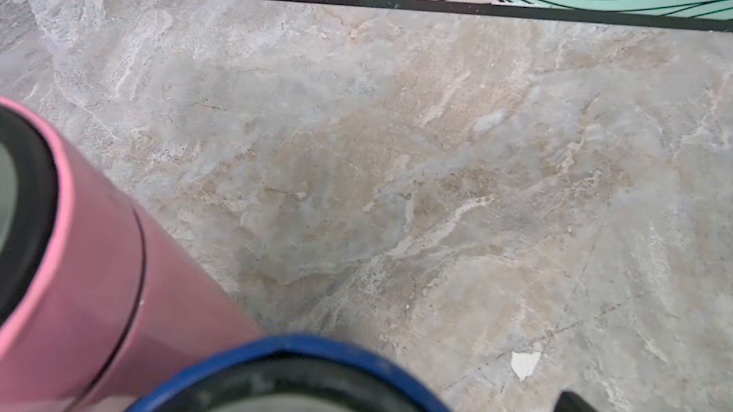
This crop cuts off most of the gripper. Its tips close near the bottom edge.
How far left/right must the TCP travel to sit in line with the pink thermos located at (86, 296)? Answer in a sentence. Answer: The sideways correction needed to align the end effector with the pink thermos located at (86, 296) is 5.0 cm to the left.
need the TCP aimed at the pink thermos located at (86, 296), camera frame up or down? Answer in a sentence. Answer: For the jaws to point directly at the pink thermos located at (86, 296), the camera frame direction is up.
